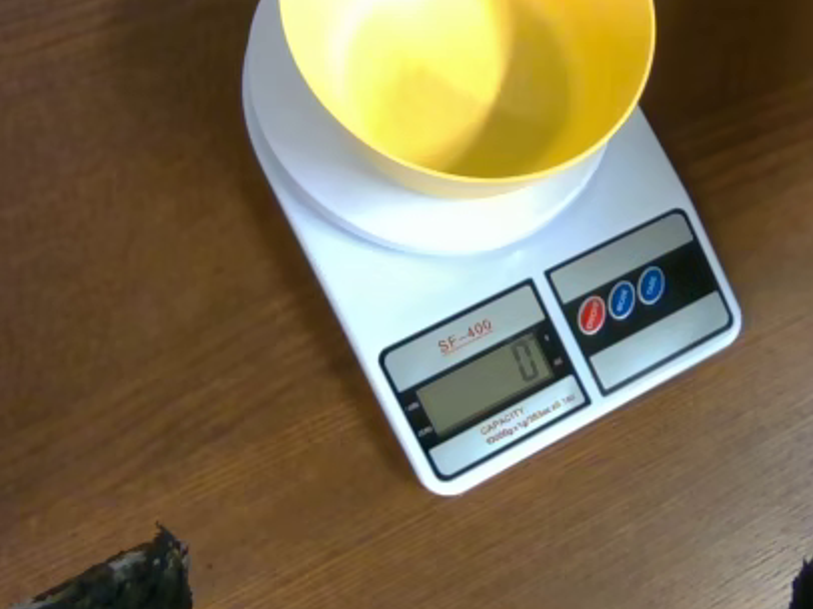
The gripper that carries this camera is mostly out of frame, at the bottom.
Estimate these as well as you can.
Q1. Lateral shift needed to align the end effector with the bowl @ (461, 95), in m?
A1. left by 0.014 meters

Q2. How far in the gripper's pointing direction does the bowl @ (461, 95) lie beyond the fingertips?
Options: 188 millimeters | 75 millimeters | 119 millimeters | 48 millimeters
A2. 188 millimeters

